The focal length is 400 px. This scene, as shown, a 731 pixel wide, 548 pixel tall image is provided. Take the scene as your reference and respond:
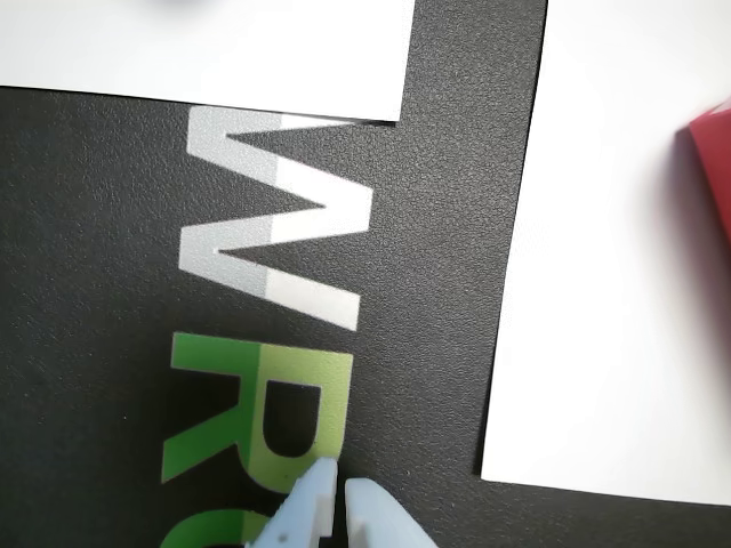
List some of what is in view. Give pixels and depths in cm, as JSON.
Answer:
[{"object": "printed letters", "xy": [287, 235], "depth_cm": 9.4}]

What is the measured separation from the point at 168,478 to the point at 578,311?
107 mm

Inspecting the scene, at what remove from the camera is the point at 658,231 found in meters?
0.092

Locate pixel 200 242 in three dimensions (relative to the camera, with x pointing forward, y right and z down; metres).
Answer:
(0.095, -0.032, -0.014)

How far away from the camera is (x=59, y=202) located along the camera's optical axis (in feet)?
0.312

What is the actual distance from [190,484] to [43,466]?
0.124 feet

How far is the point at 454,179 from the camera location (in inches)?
3.63

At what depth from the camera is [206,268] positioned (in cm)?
9.5

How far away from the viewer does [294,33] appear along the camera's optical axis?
0.091 meters

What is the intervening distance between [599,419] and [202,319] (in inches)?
3.88

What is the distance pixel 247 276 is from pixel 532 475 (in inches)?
3.31

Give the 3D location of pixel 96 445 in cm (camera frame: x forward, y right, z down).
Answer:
(9.9, -5.9, 3.6)

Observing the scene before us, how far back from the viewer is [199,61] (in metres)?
0.092

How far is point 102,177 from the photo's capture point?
0.310ft

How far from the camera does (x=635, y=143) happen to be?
0.090 meters
